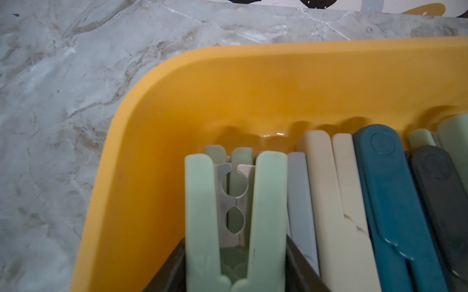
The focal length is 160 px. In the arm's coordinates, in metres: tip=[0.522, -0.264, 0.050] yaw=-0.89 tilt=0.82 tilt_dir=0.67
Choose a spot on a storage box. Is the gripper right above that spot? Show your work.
Storage box: at (228, 83)
Going straight down, the gripper lands at: (230, 236)
Gap right in the picture ≈ -0.003 m
Gap up in the picture ≈ 0.086 m
Picture right, in the arm's axes = (cos(yaw), sin(yaw)) = (cos(-0.89), sin(-0.89)) = (0.629, -0.777)
Picture up, in the arm's axes = (-sin(yaw), cos(yaw)) = (0.777, 0.629)
Move = gap right × picture right + gap up × picture up = -0.003 × (0.629, -0.777) + 0.086 × (0.777, 0.629) = (0.065, 0.056) m
Goal = tip + move = (0.522, -0.264) + (0.065, 0.056) = (0.587, -0.208) m
Length of the move = √(0.065² + 0.056²) = 0.086 m
Lined up (within 0.02 m)? 0.086 ≥ 0.02, so no
